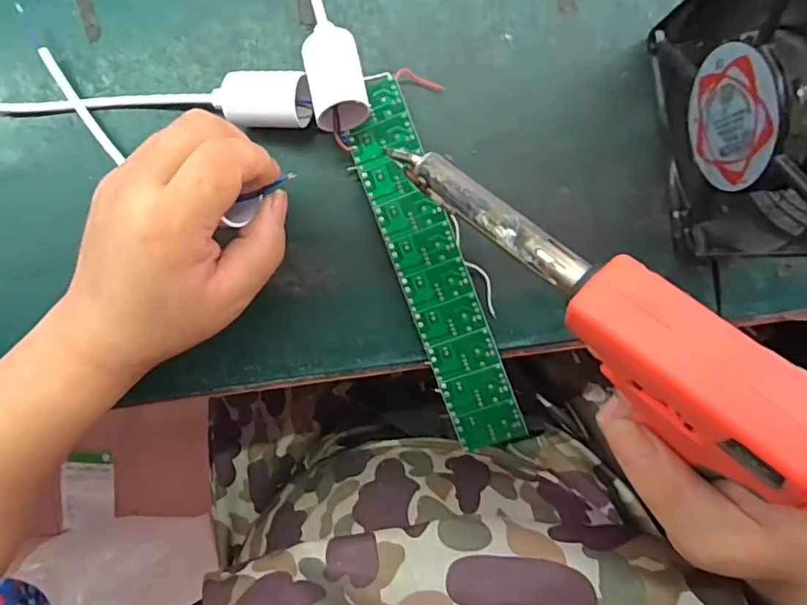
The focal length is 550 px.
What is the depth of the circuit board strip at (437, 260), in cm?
29.9
